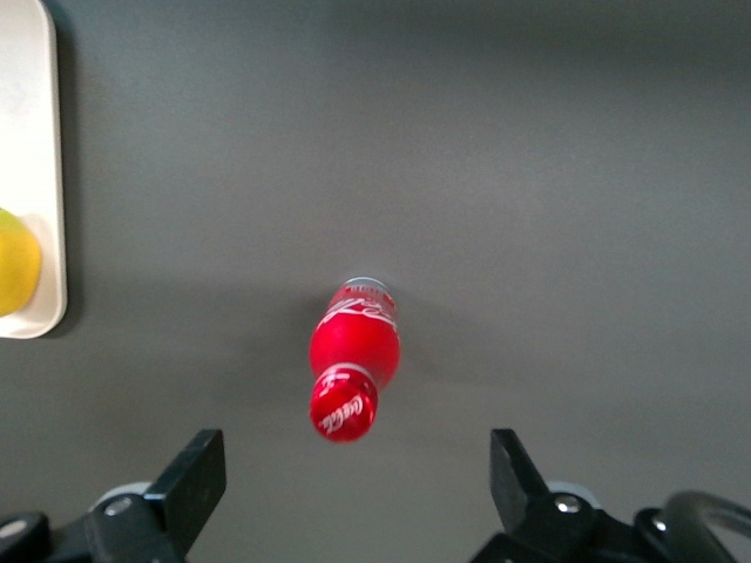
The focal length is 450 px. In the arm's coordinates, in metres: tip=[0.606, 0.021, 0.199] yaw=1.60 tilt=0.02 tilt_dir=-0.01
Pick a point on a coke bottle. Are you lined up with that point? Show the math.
Coke bottle: at (353, 347)
Spot straight below the gripper: (356, 405)
Gap right in the picture: about -0.004 m
Gap up in the picture: about 0.012 m
Picture right, in the arm's axes = (cos(yaw), sin(yaw)) = (cos(1.60), sin(1.60)) = (-0.029, 1.000)
Picture up, in the arm's axes = (-sin(yaw), cos(yaw)) = (-1.000, -0.029)
Move = gap right * picture right + gap up * picture up = -0.004 * (-0.029, 1.000) + 0.012 * (-1.000, -0.029) = (-0.012, -0.004) m
New position = tip + move = (0.606, 0.021) + (-0.012, -0.004) = (0.594, 0.017) m
Length of the move = sqrt((-0.012)^2 + (-0.004)^2) = 0.013 m
Lined up (within 0.02 m)? 0.013 < 0.02, so yes
